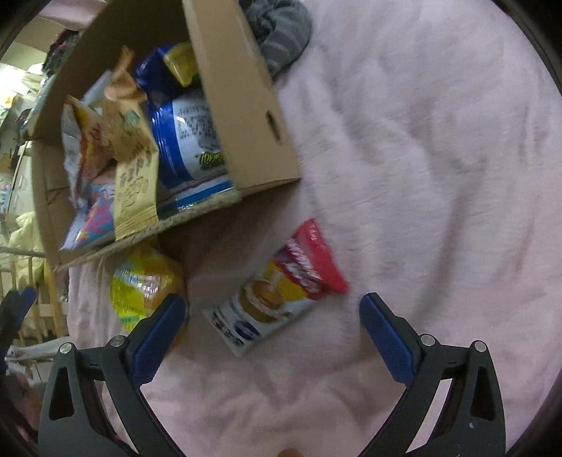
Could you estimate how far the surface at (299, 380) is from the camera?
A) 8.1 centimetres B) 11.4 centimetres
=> B
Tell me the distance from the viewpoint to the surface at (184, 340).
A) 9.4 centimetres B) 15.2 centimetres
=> B
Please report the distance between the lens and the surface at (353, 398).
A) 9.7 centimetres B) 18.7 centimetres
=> A
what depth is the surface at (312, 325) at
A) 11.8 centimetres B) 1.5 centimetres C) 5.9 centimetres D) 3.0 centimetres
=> A
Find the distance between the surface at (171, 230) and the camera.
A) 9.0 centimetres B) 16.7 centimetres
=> B
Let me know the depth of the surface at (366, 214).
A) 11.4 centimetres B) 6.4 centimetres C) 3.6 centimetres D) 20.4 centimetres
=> A
